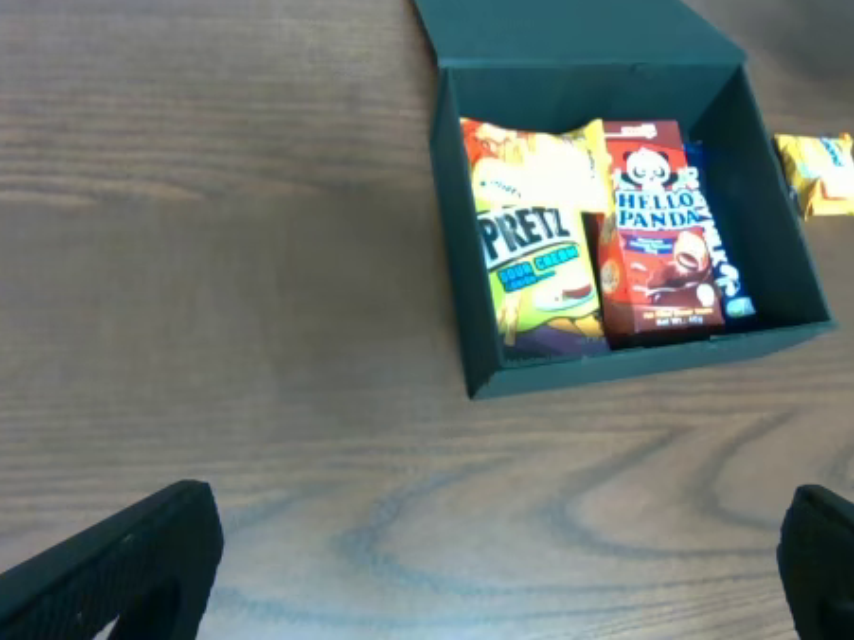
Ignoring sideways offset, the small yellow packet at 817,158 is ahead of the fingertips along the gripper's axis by 0.38 meters.
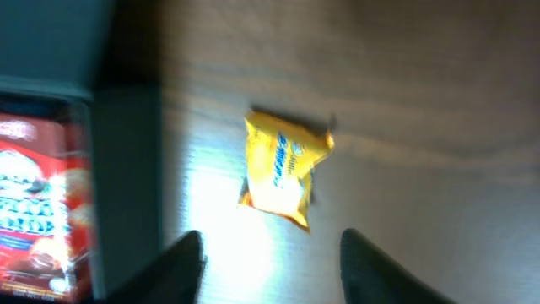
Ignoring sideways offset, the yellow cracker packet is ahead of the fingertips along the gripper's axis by 0.09 meters.
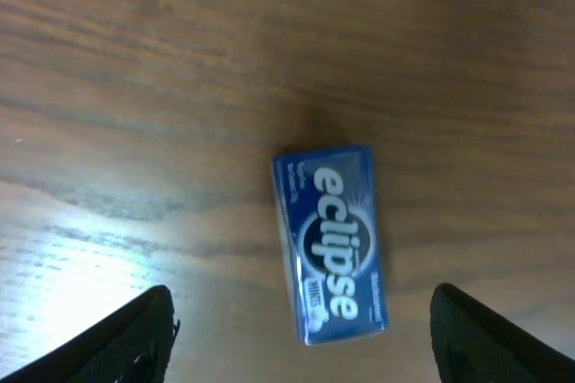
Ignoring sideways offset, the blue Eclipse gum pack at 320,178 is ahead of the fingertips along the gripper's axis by 0.05 meters.
